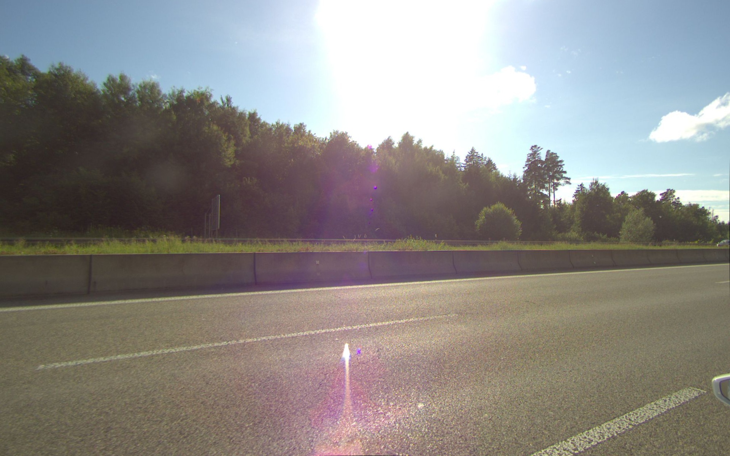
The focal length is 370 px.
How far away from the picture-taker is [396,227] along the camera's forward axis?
50277 millimetres

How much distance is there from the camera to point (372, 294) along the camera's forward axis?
337 inches

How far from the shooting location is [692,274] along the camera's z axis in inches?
556

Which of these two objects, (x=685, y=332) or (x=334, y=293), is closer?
(x=685, y=332)

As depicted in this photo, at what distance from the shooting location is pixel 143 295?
7.92 metres

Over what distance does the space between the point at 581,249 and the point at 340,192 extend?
109 feet

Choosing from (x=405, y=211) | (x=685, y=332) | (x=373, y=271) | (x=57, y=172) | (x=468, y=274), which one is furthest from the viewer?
(x=405, y=211)

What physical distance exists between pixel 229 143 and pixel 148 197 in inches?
420

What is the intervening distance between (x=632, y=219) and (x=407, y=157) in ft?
128

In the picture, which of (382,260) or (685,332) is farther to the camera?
(382,260)

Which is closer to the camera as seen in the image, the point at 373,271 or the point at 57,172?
the point at 373,271

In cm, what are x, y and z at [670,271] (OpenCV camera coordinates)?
(1244, 160, 1539)

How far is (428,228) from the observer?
52834 millimetres

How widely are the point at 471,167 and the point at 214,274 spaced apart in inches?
2873

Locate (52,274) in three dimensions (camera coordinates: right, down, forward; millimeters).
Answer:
(-6545, 873, 7779)

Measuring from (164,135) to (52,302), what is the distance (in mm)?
37829

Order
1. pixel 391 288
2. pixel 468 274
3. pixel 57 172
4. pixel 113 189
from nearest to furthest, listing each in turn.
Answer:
pixel 391 288 → pixel 468 274 → pixel 113 189 → pixel 57 172

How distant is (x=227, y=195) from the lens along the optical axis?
40.1 metres

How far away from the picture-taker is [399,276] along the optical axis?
464 inches

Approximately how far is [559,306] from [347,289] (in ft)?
15.2

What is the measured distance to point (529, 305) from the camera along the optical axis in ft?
25.2

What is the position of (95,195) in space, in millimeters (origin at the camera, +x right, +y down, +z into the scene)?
(-24213, -3045, 33273)

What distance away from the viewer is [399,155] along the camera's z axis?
194 ft
